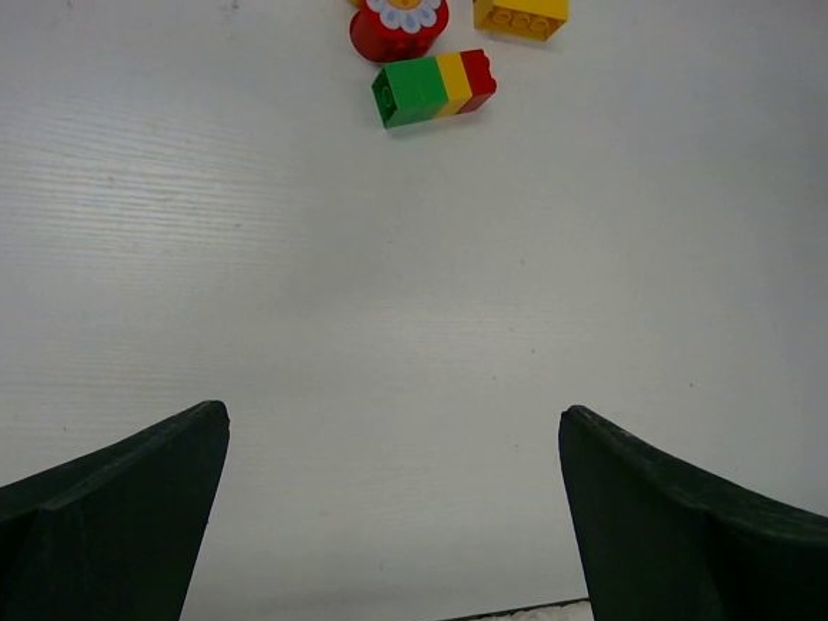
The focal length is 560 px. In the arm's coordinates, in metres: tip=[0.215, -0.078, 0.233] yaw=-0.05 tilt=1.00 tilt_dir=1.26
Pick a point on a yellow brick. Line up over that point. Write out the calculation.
Yellow brick: pixel (451, 67)
Spot straight below the gripper: (273, 398)
Offset right in the picture ≈ 0.109 m
Offset up in the picture ≈ 0.223 m
Picture right, in the arm's axes = (cos(yaw), sin(yaw)) = (cos(-0.05), sin(-0.05)) = (0.999, -0.050)
Picture up, in the arm's axes = (-sin(yaw), cos(yaw)) = (0.050, 0.999)
Move = offset right * picture right + offset up * picture up = 0.109 * (0.999, -0.050) + 0.223 * (0.050, 0.999) = (0.120, 0.217) m
New position = tip + move = (0.215, -0.078) + (0.120, 0.217) = (0.335, 0.139) m
Distance to move = sqrt(0.120^2 + 0.217^2) = 0.248 m
Lined up already (within 0.02 m)? 0.248 >= 0.02, so no
